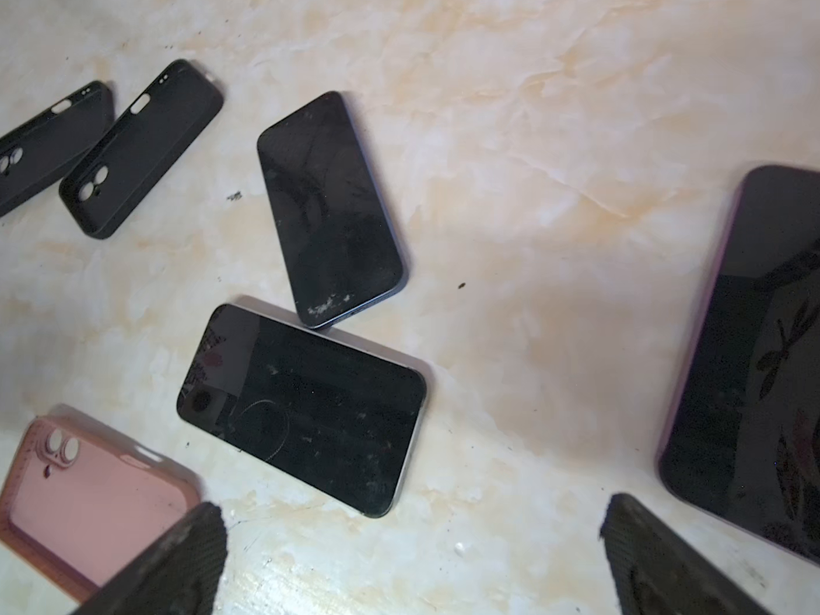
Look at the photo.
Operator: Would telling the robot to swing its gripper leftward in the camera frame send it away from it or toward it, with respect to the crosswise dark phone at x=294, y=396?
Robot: toward it
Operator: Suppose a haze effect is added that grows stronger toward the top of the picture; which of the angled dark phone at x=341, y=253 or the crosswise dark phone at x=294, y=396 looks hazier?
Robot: the angled dark phone
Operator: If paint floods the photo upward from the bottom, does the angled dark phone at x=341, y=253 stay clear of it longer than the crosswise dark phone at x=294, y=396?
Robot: yes
